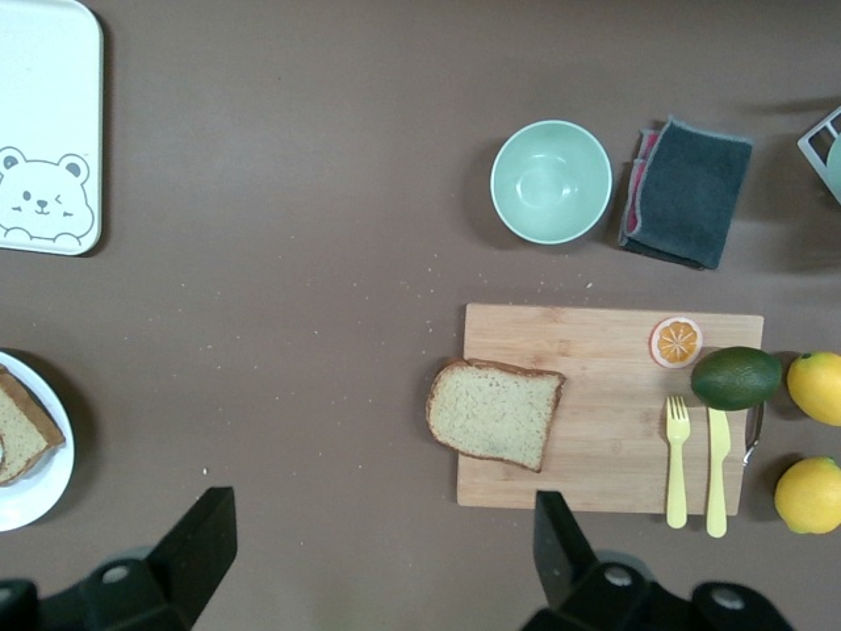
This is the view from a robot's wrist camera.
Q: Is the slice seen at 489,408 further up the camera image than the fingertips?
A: Yes.
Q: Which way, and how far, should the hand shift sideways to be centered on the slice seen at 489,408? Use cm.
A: I need to move sideways to line up with the slice seen at 489,408, and the move is 9 cm right.
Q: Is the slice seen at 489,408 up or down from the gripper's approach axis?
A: To aim directly at the slice seen at 489,408, the end effector must shift, in its own frame, down.
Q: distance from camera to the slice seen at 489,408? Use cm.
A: The z-distance from the camera to the slice seen at 489,408 is 56 cm.
